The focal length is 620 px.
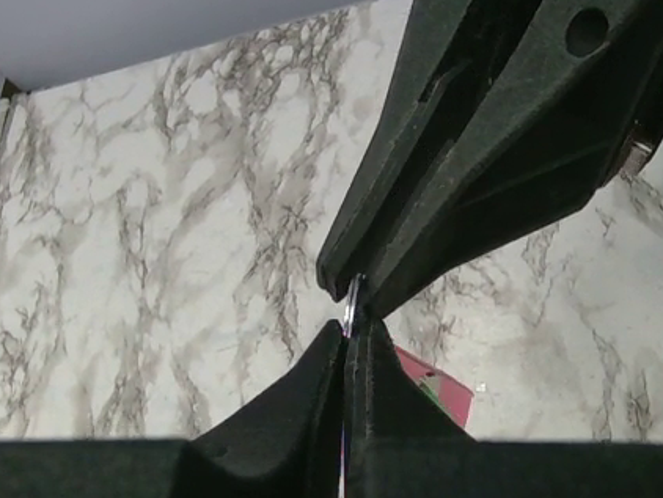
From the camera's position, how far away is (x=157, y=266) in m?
0.59

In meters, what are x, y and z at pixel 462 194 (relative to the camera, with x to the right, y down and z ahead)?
(0.030, -0.012, 0.138)

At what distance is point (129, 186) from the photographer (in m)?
0.65

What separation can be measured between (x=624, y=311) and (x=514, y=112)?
1.118ft

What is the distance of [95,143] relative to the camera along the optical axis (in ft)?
2.30

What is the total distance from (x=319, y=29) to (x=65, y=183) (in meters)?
0.32

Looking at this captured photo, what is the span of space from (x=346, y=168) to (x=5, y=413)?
15.21 inches

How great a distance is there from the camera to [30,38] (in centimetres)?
77.0

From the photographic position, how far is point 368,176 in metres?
0.14

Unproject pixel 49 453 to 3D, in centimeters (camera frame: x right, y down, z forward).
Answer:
(-1.5, 1.1, 3.5)

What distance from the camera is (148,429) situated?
520 millimetres

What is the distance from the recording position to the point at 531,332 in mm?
431

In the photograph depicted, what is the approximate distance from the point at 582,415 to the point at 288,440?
372mm

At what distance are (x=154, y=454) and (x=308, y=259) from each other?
1.625 ft

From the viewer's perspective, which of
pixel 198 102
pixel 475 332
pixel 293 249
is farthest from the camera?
pixel 198 102

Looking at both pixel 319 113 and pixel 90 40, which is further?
pixel 90 40

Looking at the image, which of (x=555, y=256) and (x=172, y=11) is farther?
(x=172, y=11)

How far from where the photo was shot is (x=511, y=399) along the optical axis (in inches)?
16.43

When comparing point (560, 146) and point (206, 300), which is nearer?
point (560, 146)

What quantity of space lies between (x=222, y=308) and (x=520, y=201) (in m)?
0.42

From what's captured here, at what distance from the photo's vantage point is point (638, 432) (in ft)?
1.24

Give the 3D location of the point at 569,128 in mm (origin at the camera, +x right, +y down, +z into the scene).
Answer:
(56, -28, 141)

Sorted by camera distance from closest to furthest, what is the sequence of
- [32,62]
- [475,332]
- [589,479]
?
1. [589,479]
2. [475,332]
3. [32,62]
